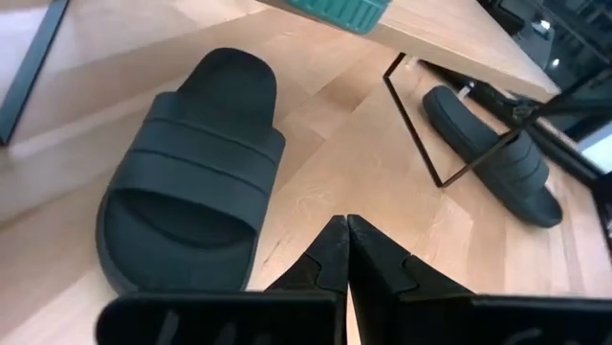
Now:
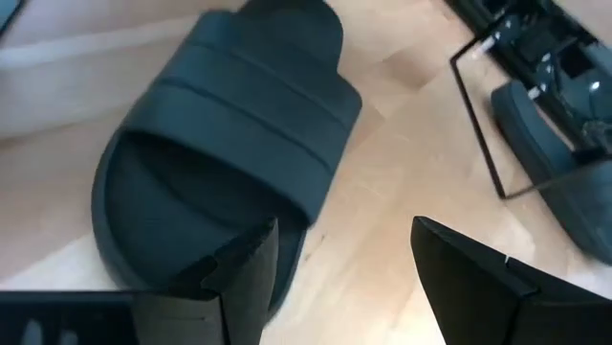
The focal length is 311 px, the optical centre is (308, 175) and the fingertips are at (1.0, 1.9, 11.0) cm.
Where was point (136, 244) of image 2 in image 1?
[129, 267]
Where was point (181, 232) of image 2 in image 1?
[161, 254]
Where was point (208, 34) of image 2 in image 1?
[162, 112]
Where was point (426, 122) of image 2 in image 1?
[364, 134]
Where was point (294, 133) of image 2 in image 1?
[234, 171]
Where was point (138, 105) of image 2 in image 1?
[118, 171]
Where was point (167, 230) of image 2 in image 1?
[151, 254]
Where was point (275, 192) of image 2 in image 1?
[228, 215]
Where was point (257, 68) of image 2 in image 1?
[200, 130]
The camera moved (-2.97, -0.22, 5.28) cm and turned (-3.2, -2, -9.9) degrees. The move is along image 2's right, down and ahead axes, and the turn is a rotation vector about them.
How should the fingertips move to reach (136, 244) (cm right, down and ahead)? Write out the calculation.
Same point in image 1: (129, 267)
Lens distortion: small
Without the rotation = (129, 267) rotated by (3.2, 2, 9.9) degrees = (134, 217)
Parallax in y = 217 - 244 = -27 px
Pixels from centre = 217 - 175 = 42 px
Depth = (focal length * move down - pixels from centre * move ahead) / parallax = (311 * (-0.22) - 42 * 5.28) / (-27) = (-68.42 - 221.76) / (-27) = -290.18 / (-27) = 10.7 cm
Right of the camera = (x - centre x) * depth / focal length = (136 - 308) * 10.7 / 311 = -5.9 cm
Down from the camera = (y - centre y) * depth / focal length = (244 - 175) * 10.7 / 311 = 2.4 cm
Offset = (right, down, depth) - fingertips = (-5.9, 2.4, 10.7) - (1.0, 1.9, 11.0) = (-6.9, 0.5, -0.3) cm
Is that point where the fingertips would close? no
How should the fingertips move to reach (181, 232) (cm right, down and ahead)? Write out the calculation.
Same point in image 1: (161, 254)
Lens distortion: small
Without the rotation = (161, 254) rotated by (3.2, 2, 9.9) degrees = (166, 210)
Parallax in y = 210 - 232 = -22 px
Pixels from centre = 210 - 175 = 35 px
Depth = (focal length * move down - pixels from centre * move ahead) / parallax = (311 * (-0.22) - 35 * 5.28) / (-22) = (-68.42 - 184.8) / (-22) = -253.22 / (-22) = 11.5 cm
Right of the camera = (x - centre x) * depth / focal length = (181 - 308) * 11.5 / 311 = -4.7 cm
Down from the camera = (y - centre y) * depth / focal length = (232 - 175) * 11.5 / 311 = 2.1 cm
Offset = (right, down, depth) - fingertips = (-4.7, 2.1, 11.5) - (1.0, 1.9, 11.0) = (-5.7, 0.2, 0.5) cm
Is that point where the fingertips would close? no
